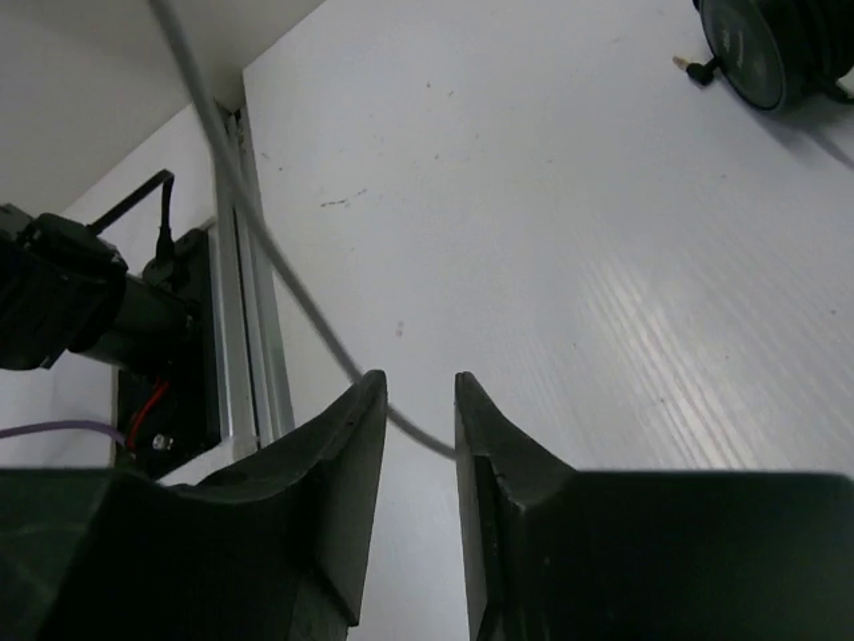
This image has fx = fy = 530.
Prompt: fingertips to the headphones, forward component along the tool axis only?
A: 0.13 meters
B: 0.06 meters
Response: A

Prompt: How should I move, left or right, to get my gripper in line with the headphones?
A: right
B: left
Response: A

